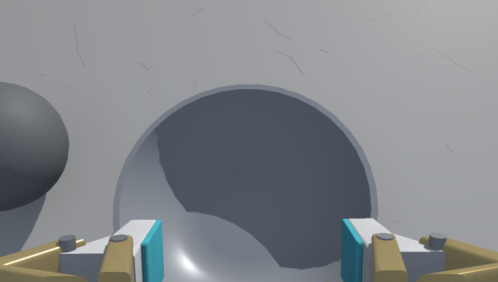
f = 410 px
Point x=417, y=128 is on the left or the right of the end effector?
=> right
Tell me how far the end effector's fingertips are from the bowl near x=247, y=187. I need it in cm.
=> 7.5
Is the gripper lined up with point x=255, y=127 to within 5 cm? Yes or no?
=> yes
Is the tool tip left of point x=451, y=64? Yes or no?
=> yes
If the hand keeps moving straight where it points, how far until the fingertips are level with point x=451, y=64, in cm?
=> 11.6
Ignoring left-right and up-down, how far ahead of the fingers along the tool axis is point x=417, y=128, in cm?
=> 9.4
